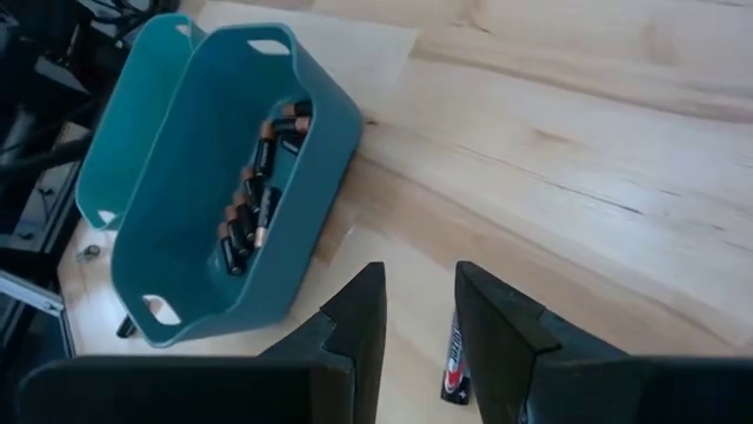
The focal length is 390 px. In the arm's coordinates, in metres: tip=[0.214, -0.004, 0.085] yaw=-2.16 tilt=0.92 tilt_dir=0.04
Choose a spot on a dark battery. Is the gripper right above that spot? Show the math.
Dark battery: at (455, 378)
Going straight down, the gripper lands at: (526, 308)
Offset right in the image ≈ -0.031 m
Offset up in the image ≈ -0.031 m
Image right, in the arm's axes = (cos(yaw), sin(yaw)) = (cos(-2.16), sin(-2.16)) = (-0.556, -0.831)
Image up, in the arm's axes = (-sin(yaw), cos(yaw)) = (0.831, -0.556)
Move = offset right × image right + offset up × image up = -0.031 × (-0.556, -0.831) + (-0.031) × (0.831, -0.556) = (-0.009, 0.043) m
New position = tip + move = (0.214, -0.004) + (-0.009, 0.043) = (0.205, 0.039) m
Distance to move = √((-0.009)² + 0.043²) = 0.044 m
Lined up (within 0.02 m)? 0.044 ≥ 0.02, so no
